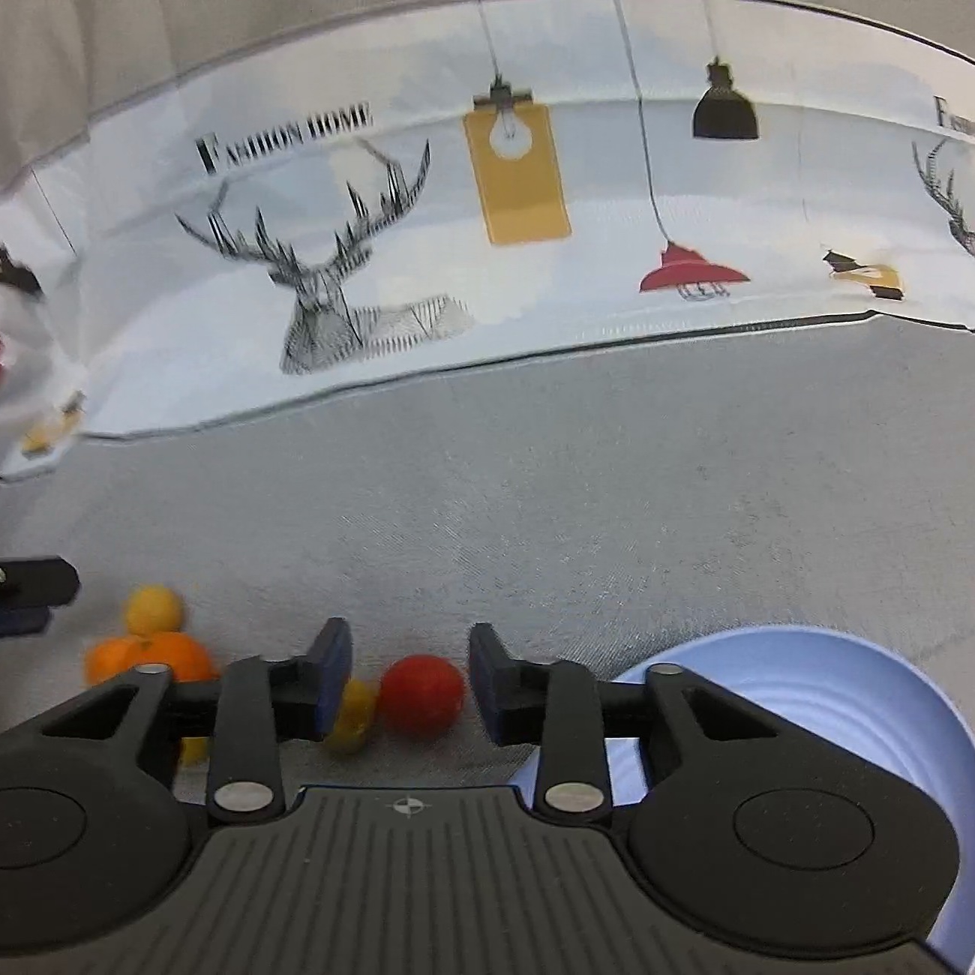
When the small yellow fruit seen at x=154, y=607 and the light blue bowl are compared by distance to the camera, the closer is the light blue bowl.
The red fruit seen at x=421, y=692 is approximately 1 inch in width.
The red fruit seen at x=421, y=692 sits 7 inches from the camera.
